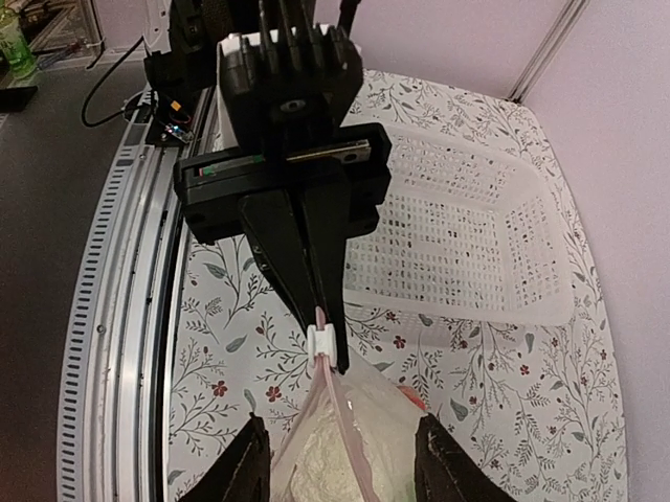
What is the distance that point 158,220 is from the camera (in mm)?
455

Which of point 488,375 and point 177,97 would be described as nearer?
point 488,375

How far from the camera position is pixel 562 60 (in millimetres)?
630

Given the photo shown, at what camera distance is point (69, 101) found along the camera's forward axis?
526 millimetres

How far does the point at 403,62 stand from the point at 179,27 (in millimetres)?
652

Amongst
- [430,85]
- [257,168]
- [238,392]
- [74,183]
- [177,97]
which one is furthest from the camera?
[430,85]

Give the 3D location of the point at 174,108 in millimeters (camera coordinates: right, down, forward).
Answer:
(-270, -234, 521)

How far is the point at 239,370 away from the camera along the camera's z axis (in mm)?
389

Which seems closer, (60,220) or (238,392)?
(238,392)

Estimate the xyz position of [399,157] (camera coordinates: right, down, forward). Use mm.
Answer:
(91, -133, 502)

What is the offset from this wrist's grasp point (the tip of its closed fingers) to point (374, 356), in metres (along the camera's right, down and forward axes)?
(0.045, 0.080, 0.331)

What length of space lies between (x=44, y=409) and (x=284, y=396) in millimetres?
314

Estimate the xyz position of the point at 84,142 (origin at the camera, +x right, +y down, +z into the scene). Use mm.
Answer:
(-434, -183, 490)

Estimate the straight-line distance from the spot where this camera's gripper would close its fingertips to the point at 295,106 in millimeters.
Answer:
95

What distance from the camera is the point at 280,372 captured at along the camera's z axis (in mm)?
397

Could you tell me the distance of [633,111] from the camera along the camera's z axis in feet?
1.52

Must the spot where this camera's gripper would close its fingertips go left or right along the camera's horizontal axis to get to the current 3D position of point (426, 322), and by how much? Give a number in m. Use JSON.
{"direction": "right", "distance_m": 0.118}

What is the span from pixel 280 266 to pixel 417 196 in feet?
1.46

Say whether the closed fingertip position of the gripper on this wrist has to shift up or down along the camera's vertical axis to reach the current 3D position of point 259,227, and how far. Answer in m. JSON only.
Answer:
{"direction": "up", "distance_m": 0.061}

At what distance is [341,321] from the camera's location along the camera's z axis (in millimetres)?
140

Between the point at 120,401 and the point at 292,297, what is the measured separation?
0.35 metres

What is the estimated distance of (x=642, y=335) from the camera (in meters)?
0.44

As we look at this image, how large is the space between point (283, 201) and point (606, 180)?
68.9cm

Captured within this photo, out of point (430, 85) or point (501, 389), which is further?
point (430, 85)

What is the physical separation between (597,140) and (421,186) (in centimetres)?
41.0

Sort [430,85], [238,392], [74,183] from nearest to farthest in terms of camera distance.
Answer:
[238,392] < [74,183] < [430,85]

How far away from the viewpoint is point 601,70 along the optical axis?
523 millimetres
